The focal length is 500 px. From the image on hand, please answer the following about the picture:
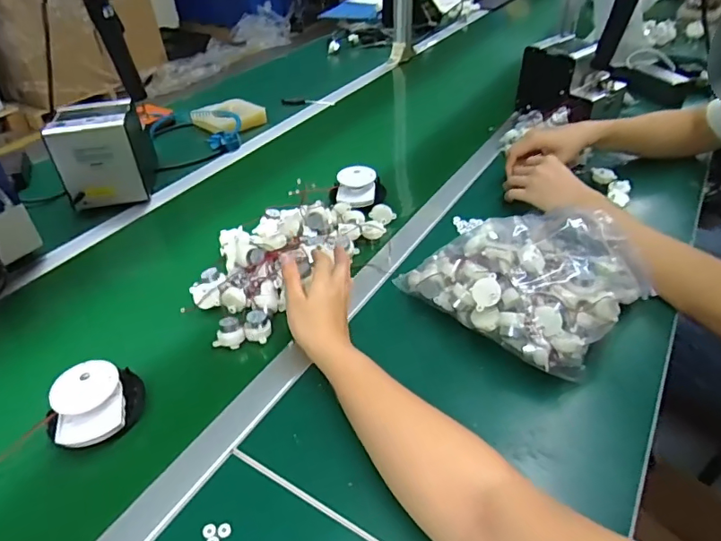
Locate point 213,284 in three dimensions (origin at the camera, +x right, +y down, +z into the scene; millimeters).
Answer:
(-190, 18, 649)

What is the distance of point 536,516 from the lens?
1.155 feet

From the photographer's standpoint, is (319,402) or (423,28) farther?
(423,28)

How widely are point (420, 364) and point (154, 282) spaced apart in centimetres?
53.9

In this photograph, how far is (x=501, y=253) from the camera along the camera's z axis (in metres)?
0.587

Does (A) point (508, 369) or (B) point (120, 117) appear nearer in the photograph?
(A) point (508, 369)

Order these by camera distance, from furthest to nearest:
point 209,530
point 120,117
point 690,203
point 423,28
point 423,28 > point 690,203 > point 120,117 > point 209,530

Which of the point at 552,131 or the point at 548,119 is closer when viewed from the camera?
the point at 552,131

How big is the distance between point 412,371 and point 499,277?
158mm

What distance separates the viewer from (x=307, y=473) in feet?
1.562

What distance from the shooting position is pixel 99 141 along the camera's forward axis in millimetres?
790

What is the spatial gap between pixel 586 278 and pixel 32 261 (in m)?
0.755

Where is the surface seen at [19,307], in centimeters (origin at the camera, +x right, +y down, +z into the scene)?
(-48.1, 5.2, 70.6)

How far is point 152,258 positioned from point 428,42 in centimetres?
115.9

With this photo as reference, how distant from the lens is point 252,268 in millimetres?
670

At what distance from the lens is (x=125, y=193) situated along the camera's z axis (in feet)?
2.803

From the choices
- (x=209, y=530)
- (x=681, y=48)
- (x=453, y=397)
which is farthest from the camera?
(x=681, y=48)

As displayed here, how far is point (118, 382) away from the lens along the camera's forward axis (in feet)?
1.706

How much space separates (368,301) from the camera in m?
0.659

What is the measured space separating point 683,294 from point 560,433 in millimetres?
326

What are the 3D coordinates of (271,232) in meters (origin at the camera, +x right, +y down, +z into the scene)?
(-0.134, -0.057, 0.754)

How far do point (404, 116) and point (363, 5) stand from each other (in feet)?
2.015

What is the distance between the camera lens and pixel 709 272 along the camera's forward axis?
24.79 inches
